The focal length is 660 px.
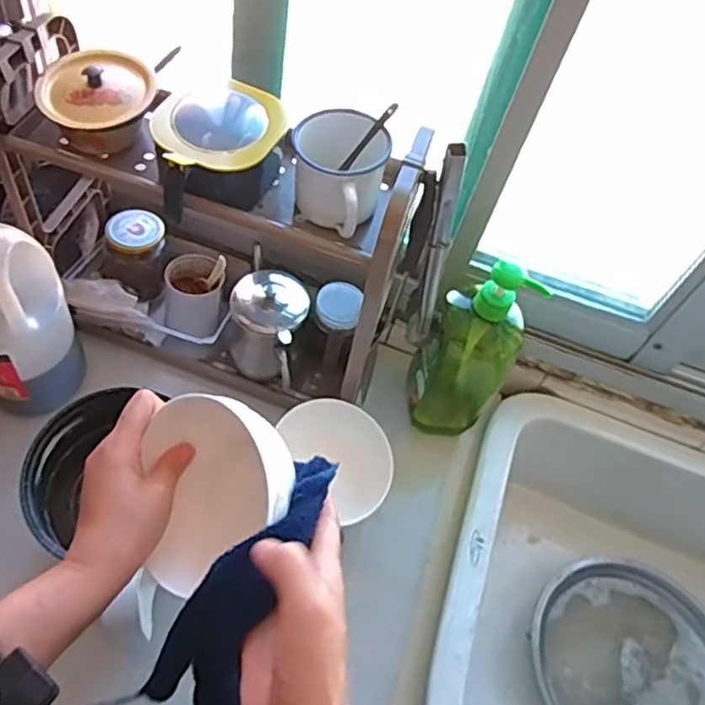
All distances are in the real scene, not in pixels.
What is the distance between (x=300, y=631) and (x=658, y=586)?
2.430ft

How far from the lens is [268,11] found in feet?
1.920

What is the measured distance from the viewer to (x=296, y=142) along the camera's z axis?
0.565 m

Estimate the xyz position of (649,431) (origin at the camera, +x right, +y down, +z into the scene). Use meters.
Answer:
(0.368, 0.092, 0.898)

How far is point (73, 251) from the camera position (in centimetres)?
84.6

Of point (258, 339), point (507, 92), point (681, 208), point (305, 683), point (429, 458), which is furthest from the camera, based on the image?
point (429, 458)

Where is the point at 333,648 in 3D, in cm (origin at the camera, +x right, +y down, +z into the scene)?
(-1.3, 14.6, 35.7)

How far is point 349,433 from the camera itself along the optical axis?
71.1cm

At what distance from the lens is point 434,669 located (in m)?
0.710

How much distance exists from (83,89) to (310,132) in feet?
0.719

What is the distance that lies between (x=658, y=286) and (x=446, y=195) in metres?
0.330

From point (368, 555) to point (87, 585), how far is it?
41.7 cm

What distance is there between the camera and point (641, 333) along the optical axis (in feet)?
2.628

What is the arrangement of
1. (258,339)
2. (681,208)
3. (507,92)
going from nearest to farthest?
(507,92) → (681,208) → (258,339)

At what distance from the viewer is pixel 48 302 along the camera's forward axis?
26.30 inches

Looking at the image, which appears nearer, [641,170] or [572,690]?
[641,170]

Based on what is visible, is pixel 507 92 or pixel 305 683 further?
pixel 507 92

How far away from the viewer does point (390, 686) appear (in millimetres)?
725

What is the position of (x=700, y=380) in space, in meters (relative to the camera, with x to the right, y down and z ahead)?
(0.403, 0.025, 0.835)

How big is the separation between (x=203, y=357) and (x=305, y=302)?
15.9 cm

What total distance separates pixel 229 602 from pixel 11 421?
446mm

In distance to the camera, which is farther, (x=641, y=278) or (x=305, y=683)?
(x=641, y=278)

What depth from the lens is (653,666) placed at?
88.9cm
